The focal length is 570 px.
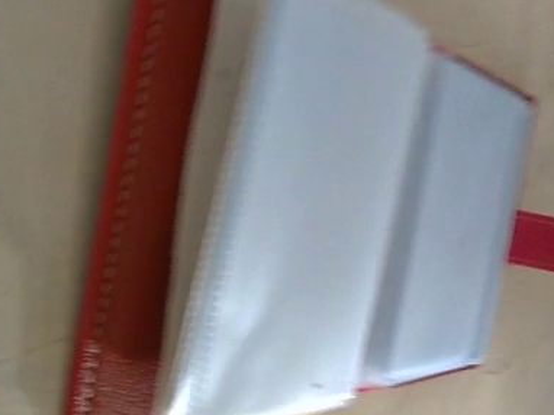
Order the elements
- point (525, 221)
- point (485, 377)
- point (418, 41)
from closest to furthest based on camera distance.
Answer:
point (418, 41), point (525, 221), point (485, 377)

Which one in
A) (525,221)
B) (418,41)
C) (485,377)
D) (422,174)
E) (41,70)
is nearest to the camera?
(41,70)

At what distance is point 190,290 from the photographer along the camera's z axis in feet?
0.377

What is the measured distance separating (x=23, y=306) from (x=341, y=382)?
7.7 cm

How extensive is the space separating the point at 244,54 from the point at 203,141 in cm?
2.0

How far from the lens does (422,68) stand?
14.1cm

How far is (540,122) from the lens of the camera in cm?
22.3

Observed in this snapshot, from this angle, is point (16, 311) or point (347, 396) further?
point (347, 396)

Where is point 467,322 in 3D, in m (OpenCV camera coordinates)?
(0.066, 0.040, 0.190)

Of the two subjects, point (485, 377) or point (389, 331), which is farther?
point (485, 377)

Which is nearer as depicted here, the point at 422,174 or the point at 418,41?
the point at 418,41

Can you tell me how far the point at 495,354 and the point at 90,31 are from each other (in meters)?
0.201

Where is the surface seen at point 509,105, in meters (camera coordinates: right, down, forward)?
(0.078, -0.034, 0.186)

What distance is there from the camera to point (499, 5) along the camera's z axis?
0.619 ft

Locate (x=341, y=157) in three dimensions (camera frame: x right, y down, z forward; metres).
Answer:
(0.015, -0.011, 0.130)

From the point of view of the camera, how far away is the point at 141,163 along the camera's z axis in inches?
4.19

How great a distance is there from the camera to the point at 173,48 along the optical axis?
106mm

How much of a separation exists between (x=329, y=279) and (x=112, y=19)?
71 millimetres

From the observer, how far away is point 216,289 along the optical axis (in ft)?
0.365

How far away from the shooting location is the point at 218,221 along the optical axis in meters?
0.114

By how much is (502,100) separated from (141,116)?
0.126 m

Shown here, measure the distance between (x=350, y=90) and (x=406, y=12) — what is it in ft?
0.148

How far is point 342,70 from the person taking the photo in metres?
0.125
